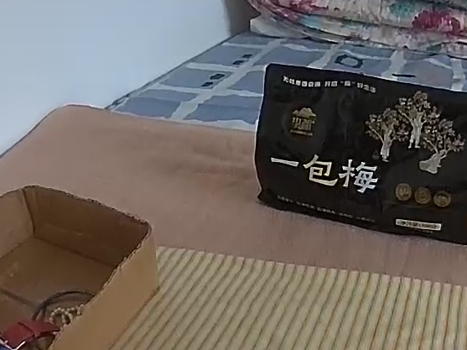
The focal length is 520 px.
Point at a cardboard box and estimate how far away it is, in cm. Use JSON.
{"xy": [34, 243], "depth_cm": 49.5}
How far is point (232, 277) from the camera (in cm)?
45.6
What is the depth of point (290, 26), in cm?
122.4
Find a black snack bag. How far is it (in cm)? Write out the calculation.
Location: (392, 156)
Edges: (357, 224), (383, 79)
Size in the image = √((383 - 357)² + (224 - 79)²) = 147 px
Physical size ≈ 14.7 cm
Depth = focal length · physical size / size in the image = 520 · 14.7 / 147 = 52.0 cm
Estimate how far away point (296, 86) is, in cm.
51.1
